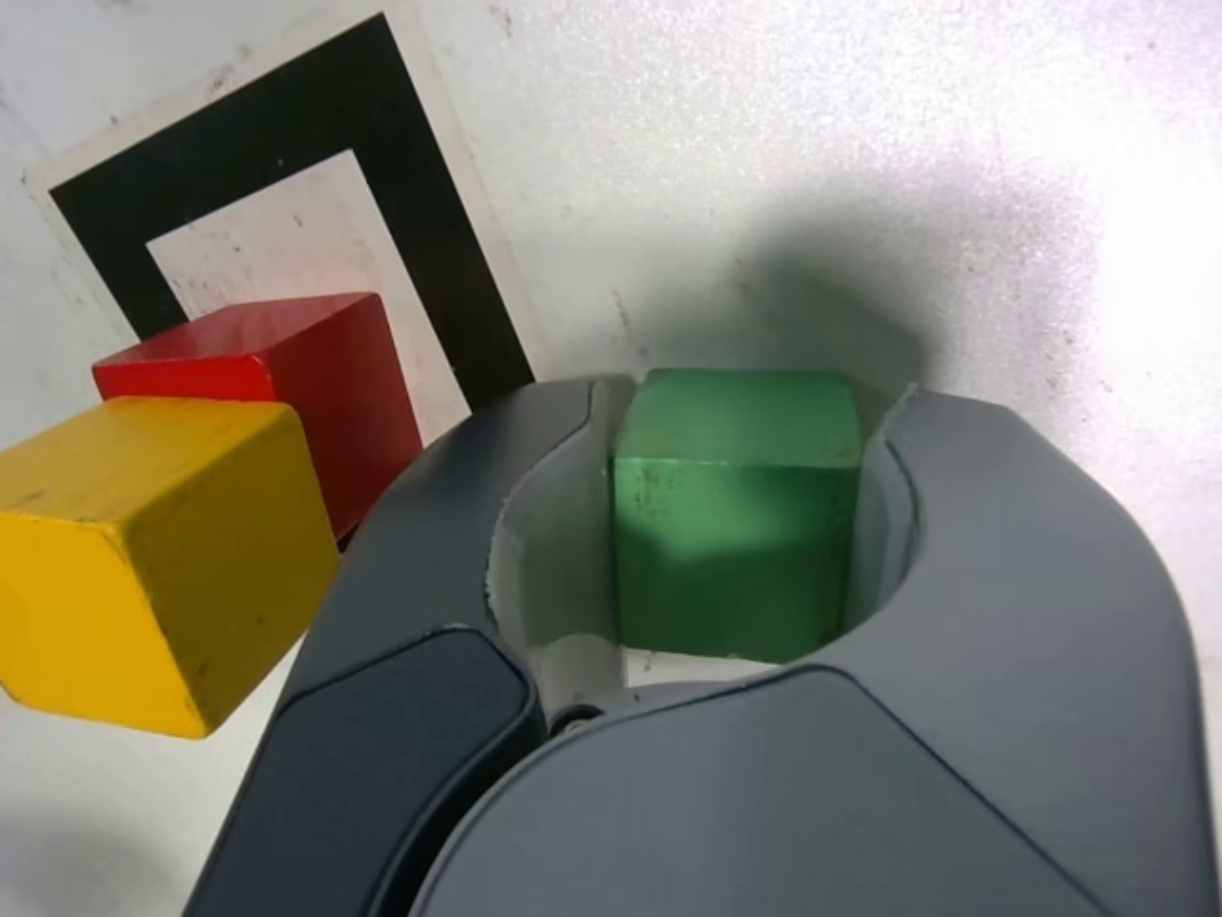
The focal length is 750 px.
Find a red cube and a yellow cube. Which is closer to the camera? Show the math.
Red cube: pixel (316, 354), depth ~ 14.2 cm
Yellow cube: pixel (167, 549), depth ~ 10.6 cm
Depths: 10.6 < 14.2
Answer: yellow cube
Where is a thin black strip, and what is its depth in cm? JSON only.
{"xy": [340, 96], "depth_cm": 14.4}
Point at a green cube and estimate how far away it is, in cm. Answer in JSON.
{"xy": [736, 463], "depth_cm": 11.1}
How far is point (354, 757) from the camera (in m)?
0.065
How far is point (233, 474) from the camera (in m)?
0.118
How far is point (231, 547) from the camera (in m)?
0.118
